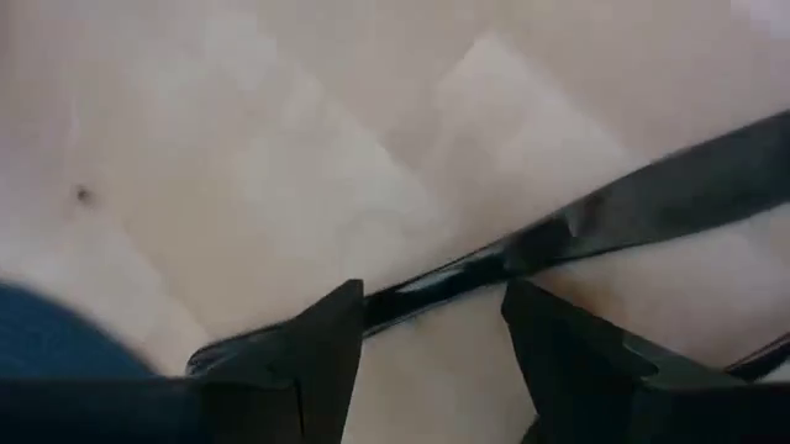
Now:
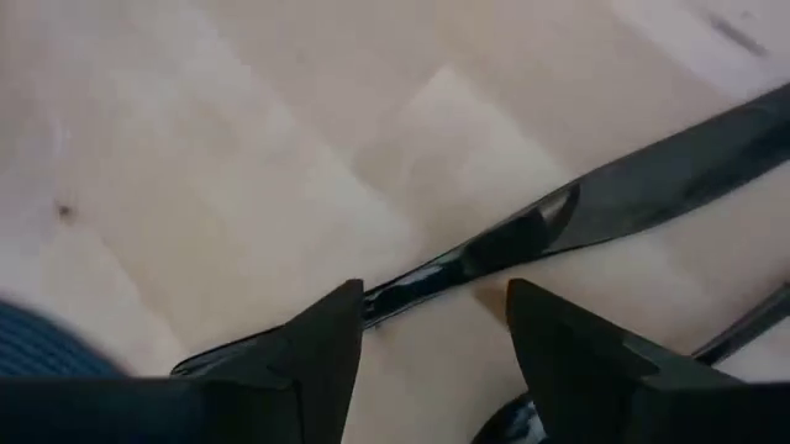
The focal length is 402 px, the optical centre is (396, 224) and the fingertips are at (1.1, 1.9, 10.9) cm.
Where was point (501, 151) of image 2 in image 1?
[548, 127]
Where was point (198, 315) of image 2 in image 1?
[221, 300]
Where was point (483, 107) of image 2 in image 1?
[528, 79]
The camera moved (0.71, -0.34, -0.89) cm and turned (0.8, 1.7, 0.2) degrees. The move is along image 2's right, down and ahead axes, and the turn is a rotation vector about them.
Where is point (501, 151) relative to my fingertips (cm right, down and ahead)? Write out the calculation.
In image 1: (548, 127)
Lens distortion: small
With the camera's turn undone = (548, 127) rotated by (-0.8, -1.7, -0.2) degrees = (534, 133)
Shift in x = 534 - 501 = 33 px
Pixels from centre = 534 - 396 = 138 px
Depth = (focal length * move right - pixels from centre * move ahead) / shift = (402 * 0.71 - 138 * (-0.89)) / 33 = (285.42 - (-122.82)) / 33 = 408.24 / 33 = 12.4 cm
Right of the camera = (x - centre x) * depth / focal length = (501 - 396) * 12.4 / 402 = 3.2 cm
Down from the camera = (y - centre y) * depth / focal length = (151 - 224) * 12.4 / 402 = -2.3 cm
From the fingertips = (right, down, depth) - fingertips = (3.2, -2.3, 12.4) - (1.1, 1.9, 10.9) = (2.1, -4.2, 1.5) cm
If I closed now, would that point be between the fingertips? no
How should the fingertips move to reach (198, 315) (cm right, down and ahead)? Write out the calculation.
In image 1: (221, 300)
Lens distortion: small
With the camera's turn undone = (221, 300) rotated by (-0.8, -1.7, -0.2) degrees = (206, 308)
Shift in x = 206 - 198 = 8 px, too small to triangulate
Depth by eye: about 14.2 cm
Right of the camera = (x - centre x) * depth / focal length = (198 - 396) * 14.2 / 402 = -7.0 cm
Down from the camera = (y - centre y) * depth / focal length = (315 - 224) * 14.2 / 402 = 3.2 cm
From the fingertips = (right, down, depth) - fingertips = (-7.0, 3.2, 14.2) - (1.1, 1.9, 10.9) = (-8.1, 1.3, 3.3) cm
If I closed now, would that point be between the fingertips? no
